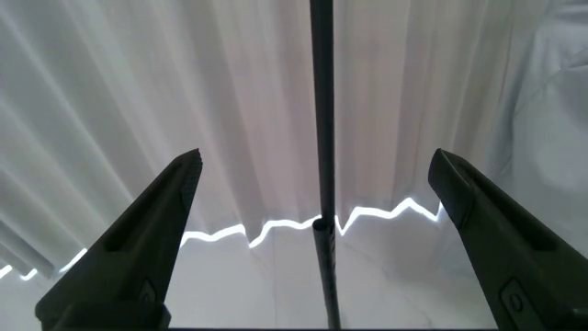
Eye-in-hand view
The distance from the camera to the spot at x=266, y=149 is 45 inches.
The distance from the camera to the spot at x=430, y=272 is 45 inches.
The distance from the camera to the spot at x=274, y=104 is 40 inches.
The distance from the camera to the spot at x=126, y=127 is 41 inches.
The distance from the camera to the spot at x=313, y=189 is 50 inches.
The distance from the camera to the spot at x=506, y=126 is 43 inches.
